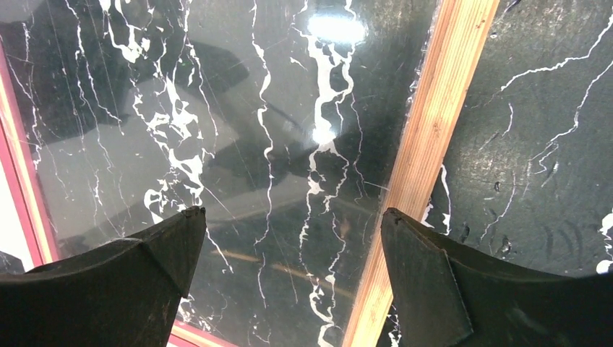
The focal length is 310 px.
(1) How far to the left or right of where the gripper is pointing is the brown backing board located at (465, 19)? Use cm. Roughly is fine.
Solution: 8 cm right.
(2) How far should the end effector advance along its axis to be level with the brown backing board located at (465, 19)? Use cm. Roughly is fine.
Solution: 5 cm.
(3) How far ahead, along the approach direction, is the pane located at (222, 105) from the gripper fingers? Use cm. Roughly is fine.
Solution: 8 cm.
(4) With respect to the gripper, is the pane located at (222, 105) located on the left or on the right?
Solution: Left.
